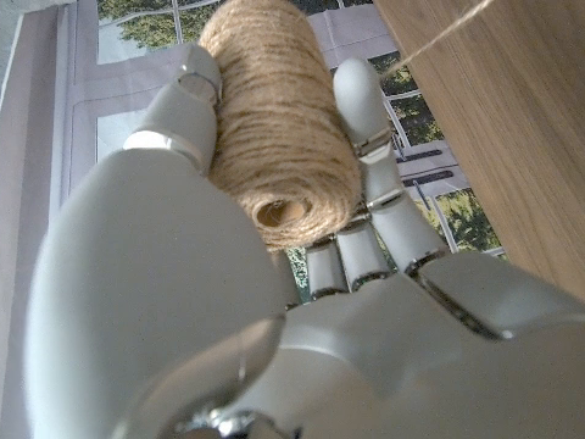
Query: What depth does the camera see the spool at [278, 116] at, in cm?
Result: 9.5
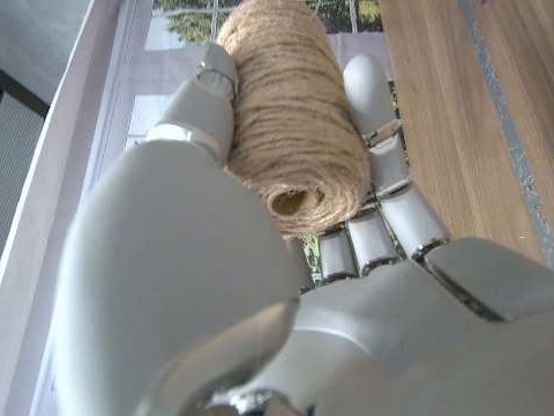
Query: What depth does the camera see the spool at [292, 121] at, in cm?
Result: 9.2
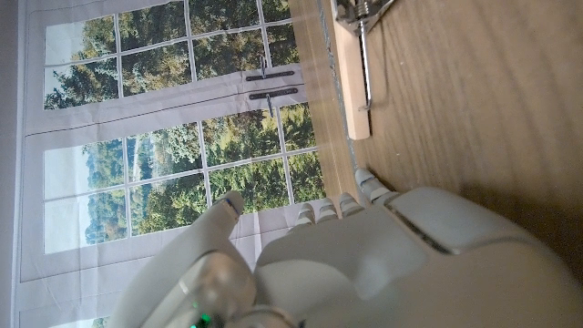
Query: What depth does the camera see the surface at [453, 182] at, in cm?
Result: 9.7
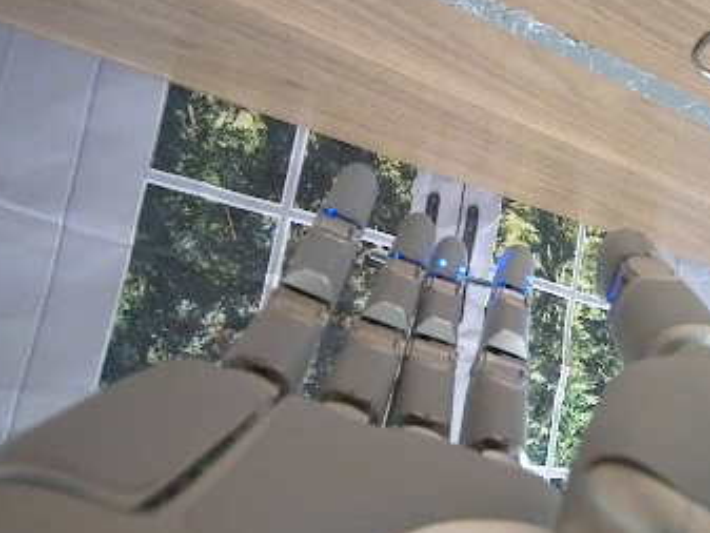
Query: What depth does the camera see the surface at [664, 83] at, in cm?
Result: 25.4
